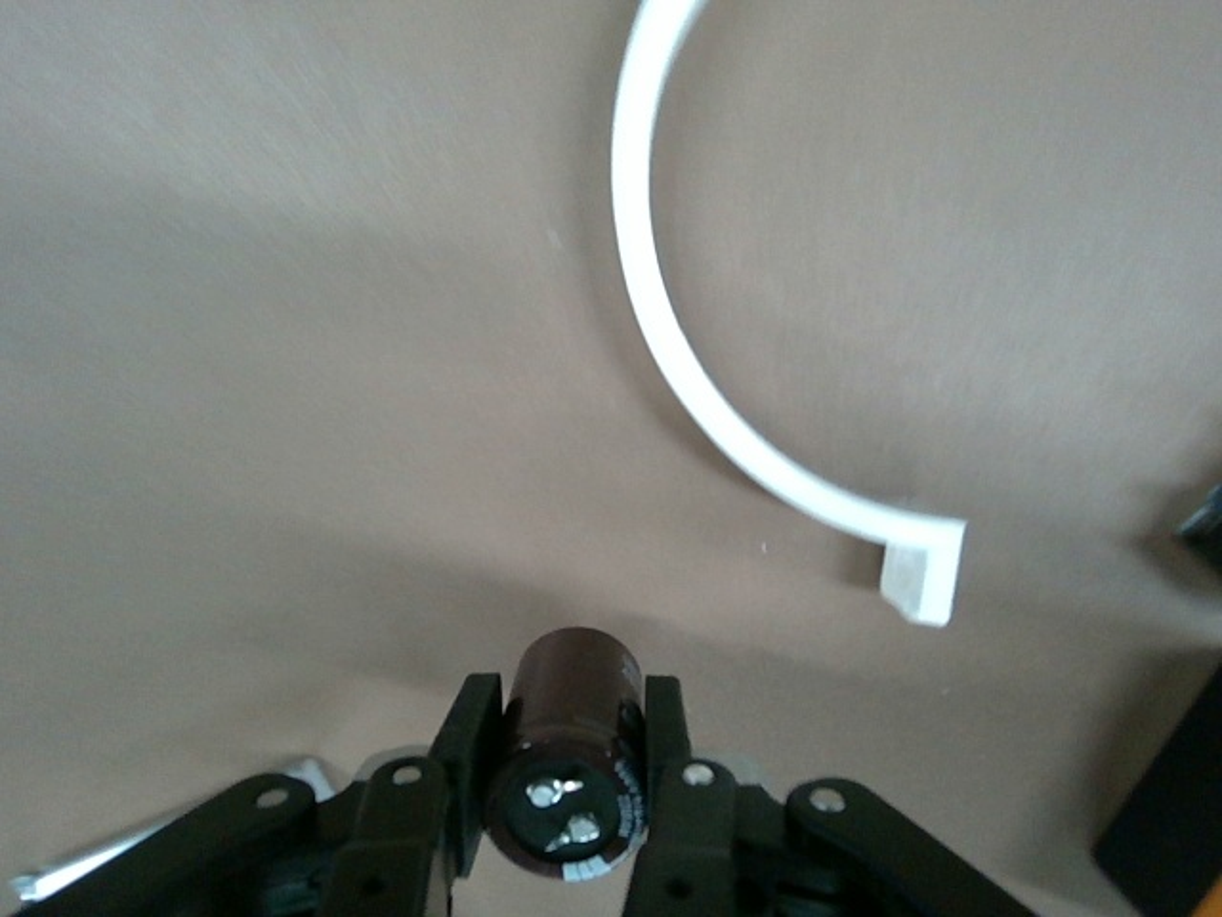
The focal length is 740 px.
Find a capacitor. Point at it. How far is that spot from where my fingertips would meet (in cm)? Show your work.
Where the fingertips would meet: pixel (570, 746), depth ≈ 16.4 cm
Capacitor: pixel (566, 797), depth ≈ 12.8 cm
Ahead = object depth − fingertip depth = 12.8 − 16.4 = -3.6 cm
Right of the fingertips ≈ 0.1 cm
Down from the fingertips ≈ -0.5 cm
Total distance = √(ahead² + right² + down²) = √((-3.6)² + 0.1² + (-0.5)²) = 3.6 cm
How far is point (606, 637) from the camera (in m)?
0.166
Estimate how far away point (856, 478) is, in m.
0.189
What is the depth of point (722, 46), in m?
0.166
